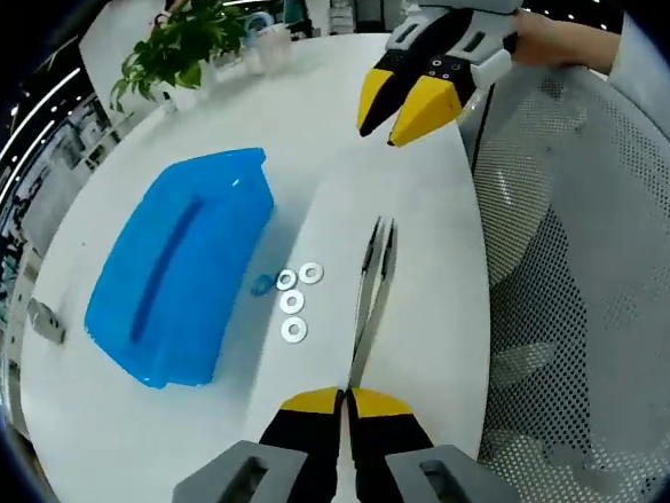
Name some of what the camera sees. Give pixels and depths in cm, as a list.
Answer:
- washers (291, 303): 15.0 cm
- blue container (175, 269): 17.8 cm

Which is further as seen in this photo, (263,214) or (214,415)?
(263,214)

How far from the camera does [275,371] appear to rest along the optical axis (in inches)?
5.01

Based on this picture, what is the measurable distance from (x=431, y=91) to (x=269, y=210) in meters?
0.147

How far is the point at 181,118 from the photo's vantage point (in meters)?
0.453

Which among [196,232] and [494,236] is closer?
[494,236]

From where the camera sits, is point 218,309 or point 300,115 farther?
point 300,115

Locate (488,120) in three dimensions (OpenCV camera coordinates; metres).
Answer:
(0.172, -0.155, 0.207)

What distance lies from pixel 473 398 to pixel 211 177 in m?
0.257

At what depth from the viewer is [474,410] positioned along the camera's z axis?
0.318 ft

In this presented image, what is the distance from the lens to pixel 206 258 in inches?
4.79

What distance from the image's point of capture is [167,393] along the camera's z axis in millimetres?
123

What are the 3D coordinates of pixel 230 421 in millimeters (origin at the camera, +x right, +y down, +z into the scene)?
(-66, 102, 112)

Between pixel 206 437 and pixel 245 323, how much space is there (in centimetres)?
8.6

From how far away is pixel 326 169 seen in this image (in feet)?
0.719

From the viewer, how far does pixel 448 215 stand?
6.76 inches

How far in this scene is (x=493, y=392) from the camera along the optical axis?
0.369ft

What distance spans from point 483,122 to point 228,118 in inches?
15.51
